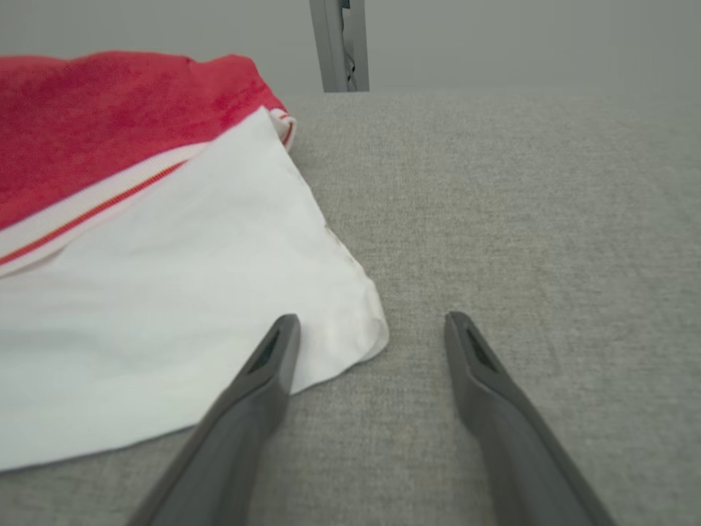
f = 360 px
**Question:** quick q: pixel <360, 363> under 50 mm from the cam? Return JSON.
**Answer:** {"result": false}

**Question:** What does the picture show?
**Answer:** Red and white cloth lies on a grey fabric-like surface, with two dark gripper fingers reaching in from the bottom.

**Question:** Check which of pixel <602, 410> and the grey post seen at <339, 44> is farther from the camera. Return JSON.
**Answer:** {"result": "grey post seen at <339, 44>"}

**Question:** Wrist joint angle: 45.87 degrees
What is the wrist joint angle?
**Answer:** The wrist joint angle is 45.87 degrees.

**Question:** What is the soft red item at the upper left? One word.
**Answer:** Cloth

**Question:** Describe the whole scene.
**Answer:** A robot gripper's two dark fingers are open over a grey, fabric-like surface. White cloth and red cloth with a white and red striped edge lie on the left. Behind is a plain pale grey wall with a grey metal post at the top.

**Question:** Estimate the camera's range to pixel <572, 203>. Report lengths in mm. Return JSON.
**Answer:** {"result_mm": 136}

